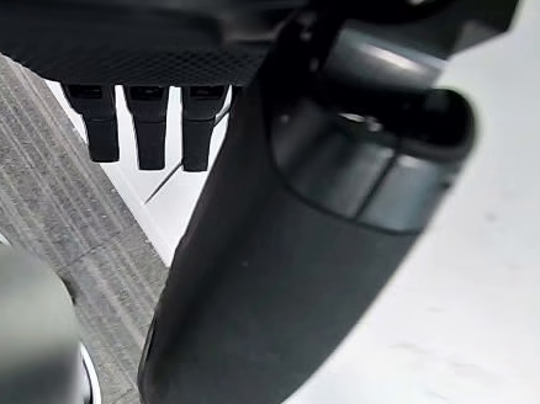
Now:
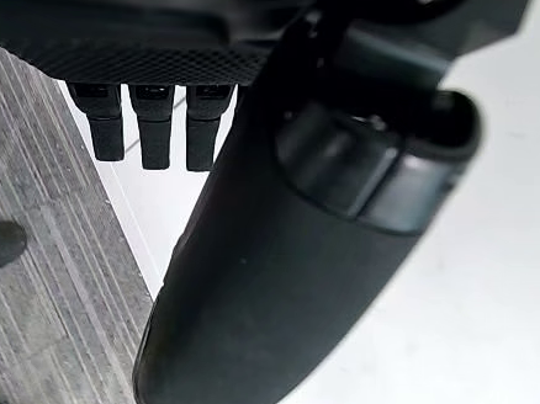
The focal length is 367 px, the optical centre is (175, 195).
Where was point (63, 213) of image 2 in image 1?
[106, 261]
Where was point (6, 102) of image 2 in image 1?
[33, 162]
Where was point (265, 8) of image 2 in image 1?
on the gripper
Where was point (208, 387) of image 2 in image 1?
on the gripper
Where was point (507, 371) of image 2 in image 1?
out of view
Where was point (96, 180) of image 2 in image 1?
[132, 221]
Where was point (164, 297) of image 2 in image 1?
on the gripper
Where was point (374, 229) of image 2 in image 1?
on the gripper
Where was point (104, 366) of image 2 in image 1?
out of view
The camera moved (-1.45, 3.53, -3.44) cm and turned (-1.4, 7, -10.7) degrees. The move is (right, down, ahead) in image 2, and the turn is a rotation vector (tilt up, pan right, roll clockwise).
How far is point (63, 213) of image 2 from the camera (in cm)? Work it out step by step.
Match in image 1: (106, 261)
Lens distortion: small
Corrected for the turn = (106, 261) rotated by (1.4, -7, 10.7) degrees = (48, 235)
Disparity in y = 235 − 213 = 22 px
Pixels from centre = 235 − 195 = 40 px
Depth = (focal length × move down − pixels from centre × move ahead) / disparity = (367 × 3.53 − 40 × (-3.44)) / 22 = (1295.51 − (-137.6)) / 22 = 1433.11 / 22 = 65.1 cm
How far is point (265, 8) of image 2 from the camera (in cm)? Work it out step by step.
Match in image 1: it moves with the camera, so can't triangulate
Estimated depth ≈ 4.7 cm
